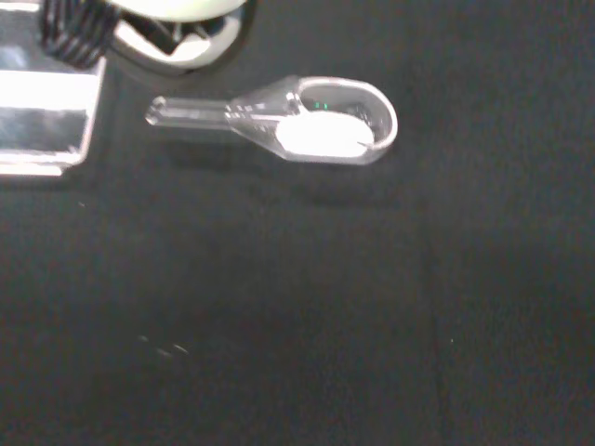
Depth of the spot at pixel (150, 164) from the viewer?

Approximately 245 millimeters

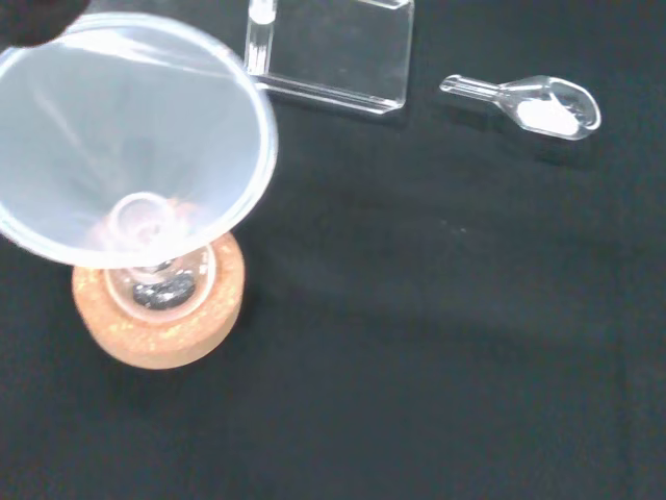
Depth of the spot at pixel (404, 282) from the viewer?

Approximately 362 millimeters

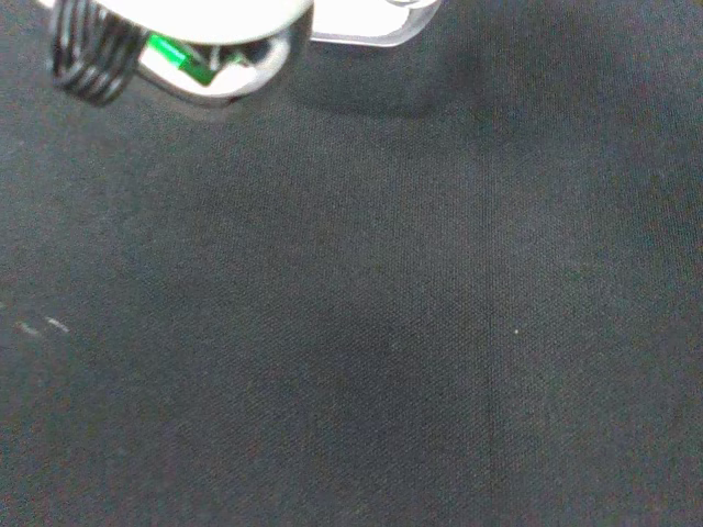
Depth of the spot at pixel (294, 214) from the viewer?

Approximately 167 millimeters

